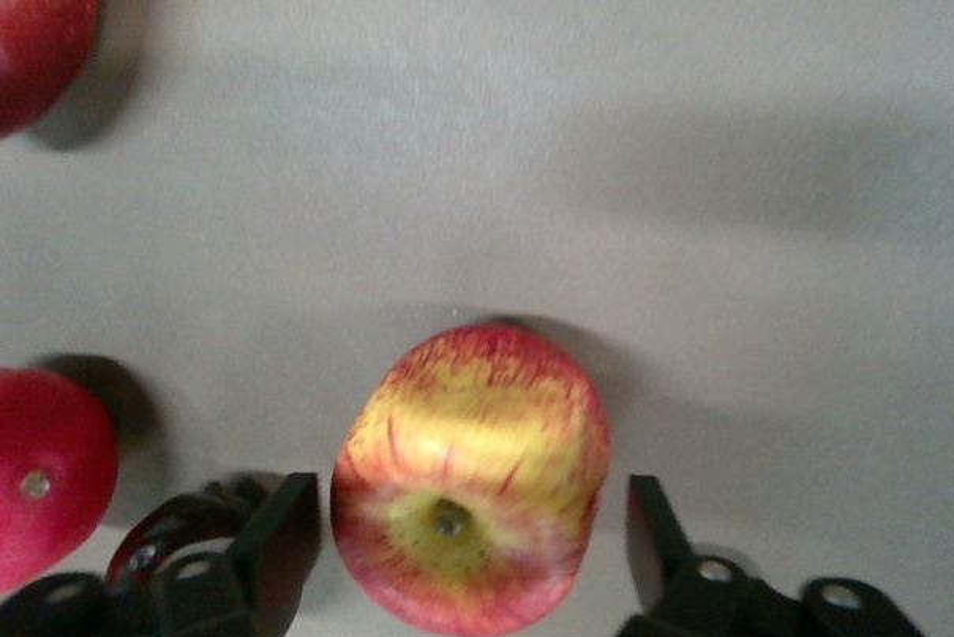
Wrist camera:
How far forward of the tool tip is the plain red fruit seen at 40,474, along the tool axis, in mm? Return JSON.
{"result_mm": 28}
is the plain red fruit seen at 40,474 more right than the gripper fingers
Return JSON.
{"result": false}
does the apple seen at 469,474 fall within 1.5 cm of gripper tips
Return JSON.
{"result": false}
